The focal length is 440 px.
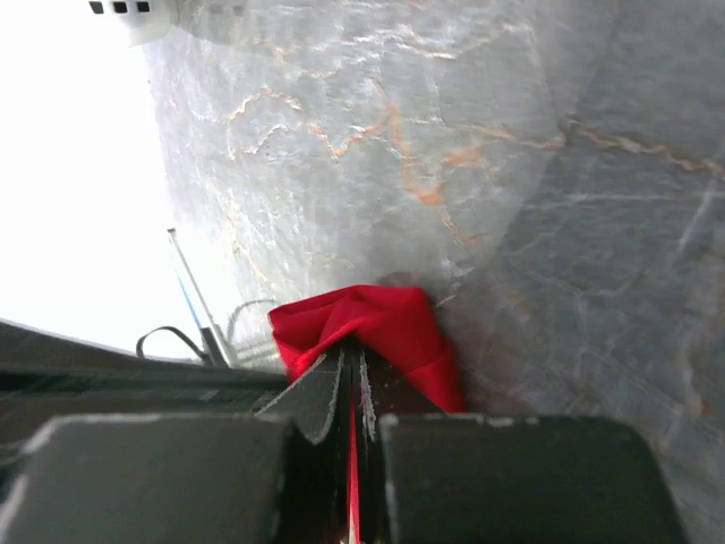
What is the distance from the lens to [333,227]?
16.8 centimetres

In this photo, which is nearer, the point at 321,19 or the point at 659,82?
the point at 659,82

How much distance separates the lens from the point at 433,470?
3.2cm

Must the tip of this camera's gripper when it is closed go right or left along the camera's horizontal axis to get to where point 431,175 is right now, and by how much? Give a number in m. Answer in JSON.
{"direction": "right", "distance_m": 0.020}

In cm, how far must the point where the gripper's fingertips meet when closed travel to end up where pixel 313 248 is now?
5.4

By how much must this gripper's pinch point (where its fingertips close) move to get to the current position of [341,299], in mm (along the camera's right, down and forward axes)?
(-5, -12, 2)

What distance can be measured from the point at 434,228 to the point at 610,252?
0.154 feet

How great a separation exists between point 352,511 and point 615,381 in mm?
53

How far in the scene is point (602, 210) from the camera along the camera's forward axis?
7.5cm

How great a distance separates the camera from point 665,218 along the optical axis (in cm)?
6.7

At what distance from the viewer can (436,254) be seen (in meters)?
0.118

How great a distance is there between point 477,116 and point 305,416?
7.0cm

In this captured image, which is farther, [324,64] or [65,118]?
[65,118]

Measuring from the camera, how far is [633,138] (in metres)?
0.068

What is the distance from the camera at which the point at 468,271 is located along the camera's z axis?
108 mm

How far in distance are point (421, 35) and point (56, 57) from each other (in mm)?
551

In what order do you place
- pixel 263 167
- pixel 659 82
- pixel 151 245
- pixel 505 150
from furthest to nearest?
pixel 151 245
pixel 263 167
pixel 505 150
pixel 659 82

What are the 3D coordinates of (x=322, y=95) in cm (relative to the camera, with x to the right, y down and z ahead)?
(-1.3, -6.0, 15.0)

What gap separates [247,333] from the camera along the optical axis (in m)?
0.348

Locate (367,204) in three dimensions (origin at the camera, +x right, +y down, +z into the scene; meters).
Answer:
(0.002, -0.022, 0.142)

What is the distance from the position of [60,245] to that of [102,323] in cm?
16.0

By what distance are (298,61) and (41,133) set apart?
511 mm

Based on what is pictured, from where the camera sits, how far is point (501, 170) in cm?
9.2

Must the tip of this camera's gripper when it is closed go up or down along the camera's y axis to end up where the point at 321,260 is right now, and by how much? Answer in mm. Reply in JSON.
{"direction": "up", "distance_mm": 26}

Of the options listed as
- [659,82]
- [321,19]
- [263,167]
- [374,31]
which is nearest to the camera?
[659,82]

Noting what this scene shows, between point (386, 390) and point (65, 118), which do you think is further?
point (65, 118)

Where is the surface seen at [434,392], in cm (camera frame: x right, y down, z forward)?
(2.0, 3.2, 12.0)
